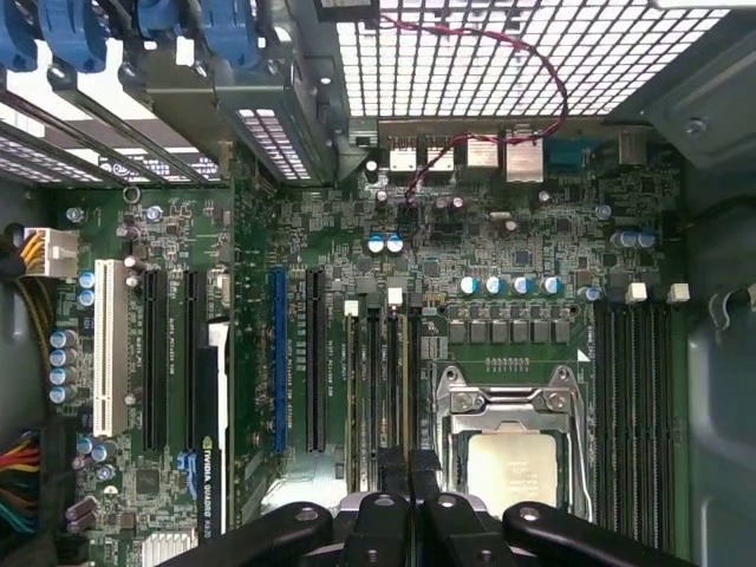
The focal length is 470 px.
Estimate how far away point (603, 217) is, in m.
0.235
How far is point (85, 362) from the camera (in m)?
0.237
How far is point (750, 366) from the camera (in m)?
0.199
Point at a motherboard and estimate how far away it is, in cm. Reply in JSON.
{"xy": [487, 321], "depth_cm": 23.5}
